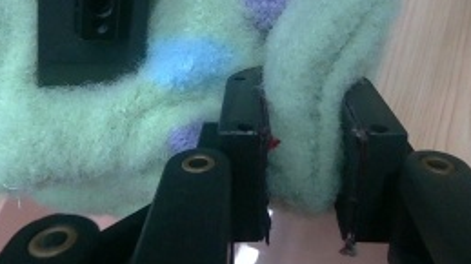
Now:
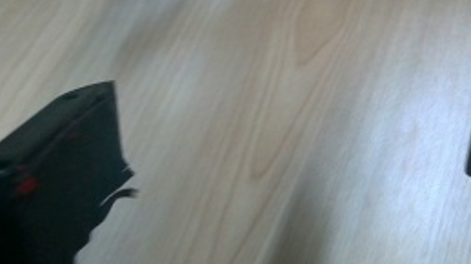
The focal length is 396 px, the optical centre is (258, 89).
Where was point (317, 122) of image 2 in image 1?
out of view
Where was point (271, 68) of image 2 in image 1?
out of view
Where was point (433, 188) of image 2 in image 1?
out of view
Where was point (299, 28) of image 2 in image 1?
out of view
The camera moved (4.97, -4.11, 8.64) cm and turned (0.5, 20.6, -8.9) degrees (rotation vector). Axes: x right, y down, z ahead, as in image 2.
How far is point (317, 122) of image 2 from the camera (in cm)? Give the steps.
Match in image 1: out of view, so can't triangulate
Depth ≈ 18.0 cm
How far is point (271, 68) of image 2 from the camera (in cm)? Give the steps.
Match in image 1: out of view, so can't triangulate
Depth ≈ 19.1 cm
